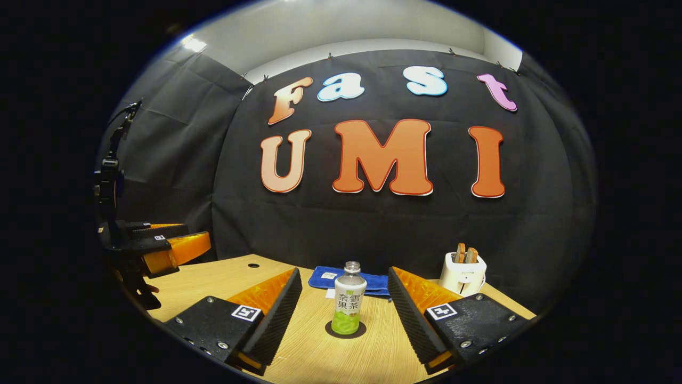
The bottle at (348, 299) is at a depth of 23.3 cm.
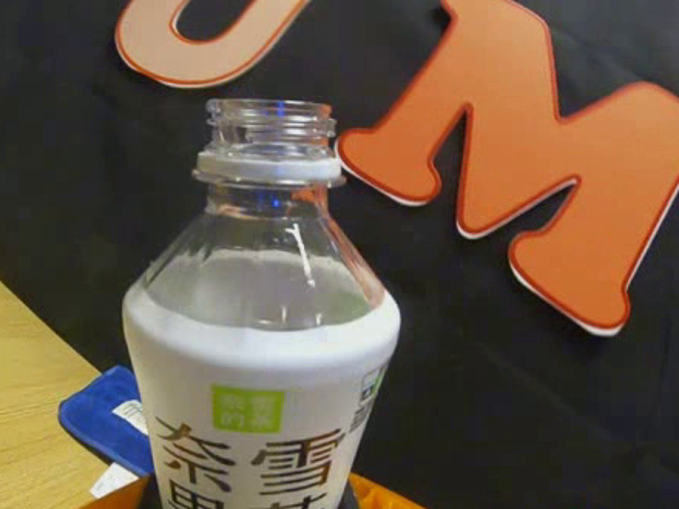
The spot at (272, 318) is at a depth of 7.9 cm.
